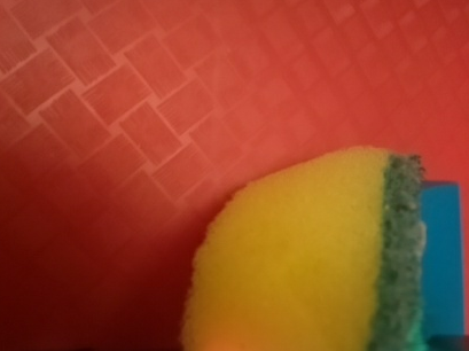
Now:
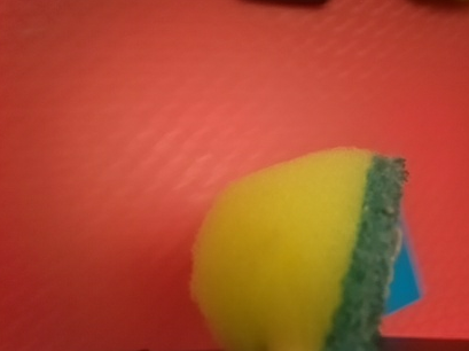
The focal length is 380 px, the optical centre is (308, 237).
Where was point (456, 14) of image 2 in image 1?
out of view
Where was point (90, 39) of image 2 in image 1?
out of view
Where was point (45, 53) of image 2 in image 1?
out of view
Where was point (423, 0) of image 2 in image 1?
out of view
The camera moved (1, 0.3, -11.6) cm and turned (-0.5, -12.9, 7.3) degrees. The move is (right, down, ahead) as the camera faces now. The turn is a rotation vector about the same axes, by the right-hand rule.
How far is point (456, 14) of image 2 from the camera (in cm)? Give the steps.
In image 1: out of view, so can't triangulate
Estimated depth ≈ 21.0 cm
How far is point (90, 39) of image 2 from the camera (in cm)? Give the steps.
In image 1: out of view, so can't triangulate
Estimated depth ≈ 15.3 cm
